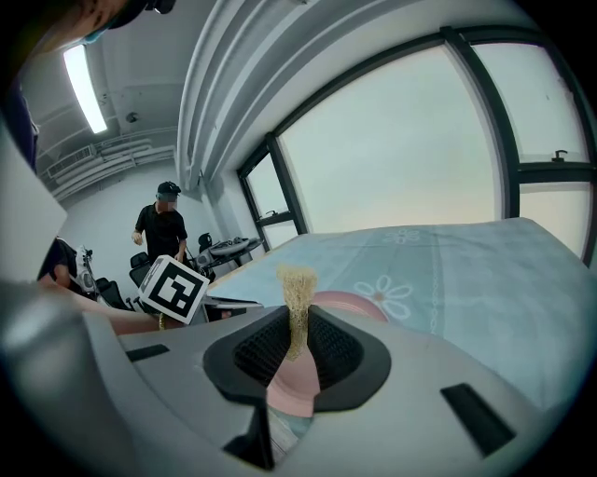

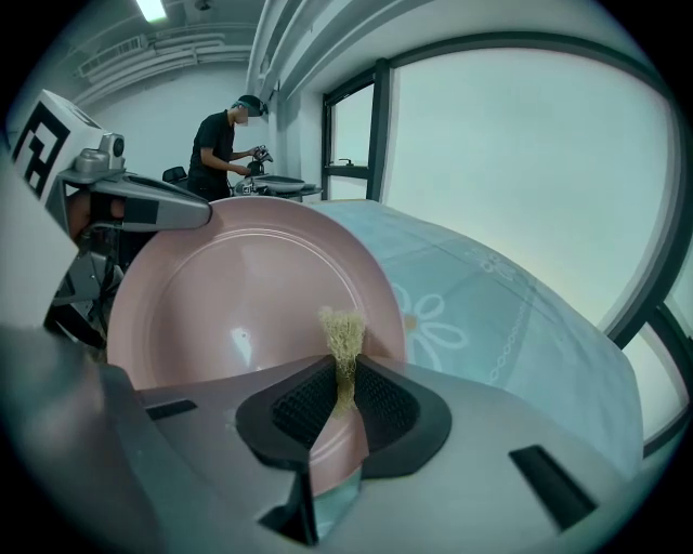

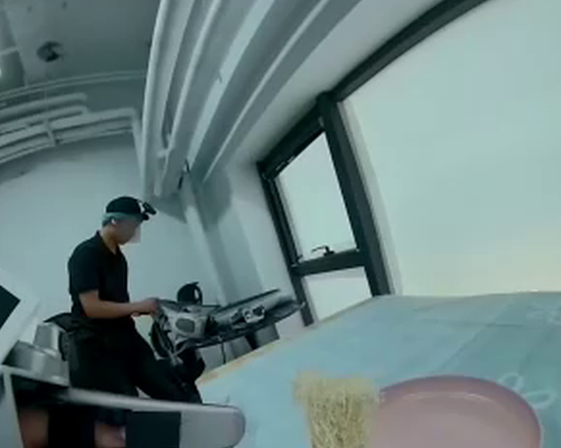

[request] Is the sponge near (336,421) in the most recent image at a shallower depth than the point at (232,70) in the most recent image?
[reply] Yes
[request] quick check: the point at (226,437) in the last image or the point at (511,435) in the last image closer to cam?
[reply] The point at (226,437) in the last image is closer.
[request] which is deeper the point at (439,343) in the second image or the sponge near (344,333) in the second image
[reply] The point at (439,343) in the second image is deeper.
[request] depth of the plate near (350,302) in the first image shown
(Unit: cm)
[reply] It's roughly 28.1 cm from the lens.
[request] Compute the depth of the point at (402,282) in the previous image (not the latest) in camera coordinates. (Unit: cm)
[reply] About 27.5 cm from the camera.
